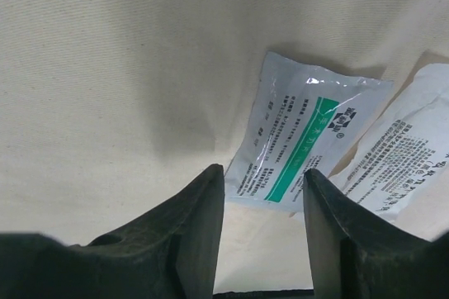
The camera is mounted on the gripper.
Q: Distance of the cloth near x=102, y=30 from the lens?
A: Around 103 millimeters
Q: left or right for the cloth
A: Left
